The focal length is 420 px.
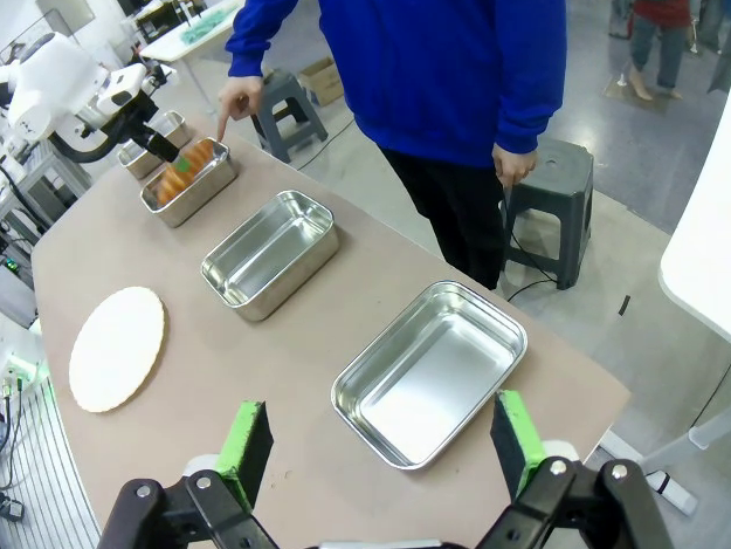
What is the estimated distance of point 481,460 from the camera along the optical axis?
38.2 centimetres

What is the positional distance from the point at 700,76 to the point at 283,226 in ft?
9.24

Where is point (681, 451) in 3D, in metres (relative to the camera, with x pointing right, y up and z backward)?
(0.721, -0.397, -0.711)

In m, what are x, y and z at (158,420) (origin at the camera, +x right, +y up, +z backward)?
(-0.280, -0.196, -0.502)

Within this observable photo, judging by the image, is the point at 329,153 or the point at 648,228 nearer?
the point at 648,228

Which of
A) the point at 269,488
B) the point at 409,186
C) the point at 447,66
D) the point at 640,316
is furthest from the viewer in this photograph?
the point at 640,316

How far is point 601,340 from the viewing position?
1.25 meters

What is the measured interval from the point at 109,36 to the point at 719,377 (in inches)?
224.49

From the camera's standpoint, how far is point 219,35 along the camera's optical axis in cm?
143.0

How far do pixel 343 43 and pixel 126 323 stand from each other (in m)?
0.62

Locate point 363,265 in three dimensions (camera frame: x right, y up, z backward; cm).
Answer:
(-0.3, 1.3, -56.5)

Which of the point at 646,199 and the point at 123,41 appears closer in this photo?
the point at 646,199

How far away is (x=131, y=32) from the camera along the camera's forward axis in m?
3.70

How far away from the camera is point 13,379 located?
75.8 cm

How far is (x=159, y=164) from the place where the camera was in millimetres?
895

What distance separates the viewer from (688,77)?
1.87 metres

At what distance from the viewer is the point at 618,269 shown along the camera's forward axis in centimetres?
136.4

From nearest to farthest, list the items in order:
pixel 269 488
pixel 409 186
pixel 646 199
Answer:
1. pixel 269 488
2. pixel 409 186
3. pixel 646 199

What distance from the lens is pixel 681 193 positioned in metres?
1.47

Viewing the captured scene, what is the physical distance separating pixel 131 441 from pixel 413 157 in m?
0.78

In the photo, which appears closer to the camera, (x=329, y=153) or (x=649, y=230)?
(x=649, y=230)

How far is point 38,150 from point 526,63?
2480 mm

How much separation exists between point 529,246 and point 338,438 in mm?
1295
